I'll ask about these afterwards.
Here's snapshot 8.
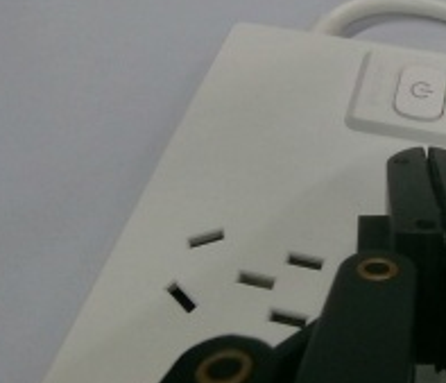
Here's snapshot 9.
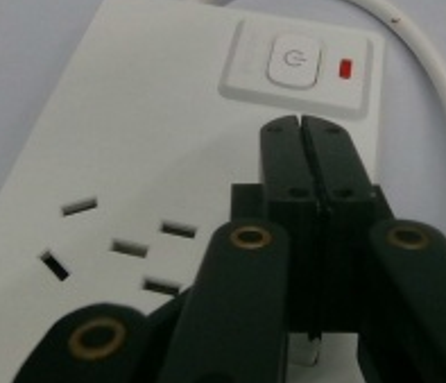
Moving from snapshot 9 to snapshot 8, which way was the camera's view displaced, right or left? left
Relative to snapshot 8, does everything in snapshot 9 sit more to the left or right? left
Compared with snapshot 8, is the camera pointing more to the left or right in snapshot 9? right
